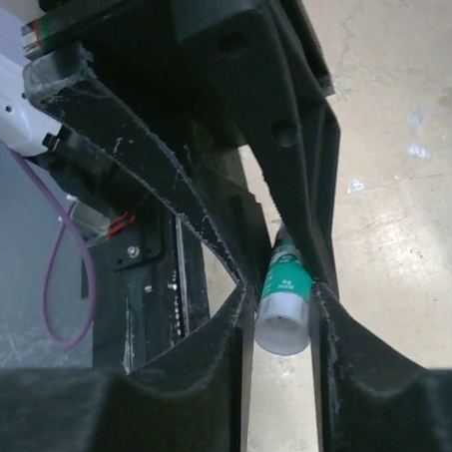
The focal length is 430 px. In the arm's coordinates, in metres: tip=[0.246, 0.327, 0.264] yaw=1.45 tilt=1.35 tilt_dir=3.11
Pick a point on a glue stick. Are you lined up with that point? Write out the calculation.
Glue stick: at (283, 304)
Where the gripper would land if lowered straight down: (282, 322)
Offset right in the picture ≈ 0.002 m
Offset up in the picture ≈ 0.004 m
Picture right, in the arm's axes = (cos(yaw), sin(yaw)) = (cos(1.45), sin(1.45)) = (0.121, 0.993)
Picture up, in the arm's axes = (-sin(yaw), cos(yaw)) = (-0.993, 0.121)
Move = offset right · picture right + offset up · picture up = 0.002 · (0.121, 0.993) + 0.004 · (-0.993, 0.121) = (-0.004, 0.002) m
Goal = tip + move = (0.246, 0.327) + (-0.004, 0.002) = (0.242, 0.329) m
Distance to move = √((-0.004)² + 0.002²) = 0.004 m
Lined up (within 0.02 m)? 0.004 < 0.02, so yes
